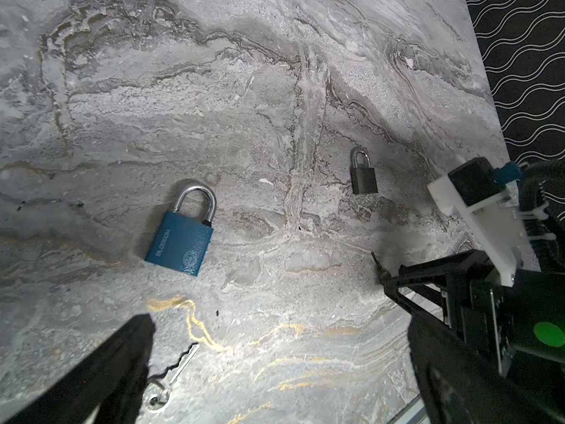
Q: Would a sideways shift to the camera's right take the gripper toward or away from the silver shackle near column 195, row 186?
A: Away from.
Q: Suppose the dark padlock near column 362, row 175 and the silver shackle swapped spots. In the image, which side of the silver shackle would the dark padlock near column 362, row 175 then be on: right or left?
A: Left.
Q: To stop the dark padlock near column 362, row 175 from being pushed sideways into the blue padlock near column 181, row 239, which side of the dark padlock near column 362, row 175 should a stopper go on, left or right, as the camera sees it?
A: Left.
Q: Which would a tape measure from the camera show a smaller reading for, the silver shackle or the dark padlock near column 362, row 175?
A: The silver shackle.
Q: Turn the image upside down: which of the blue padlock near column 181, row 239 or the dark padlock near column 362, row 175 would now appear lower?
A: The dark padlock.
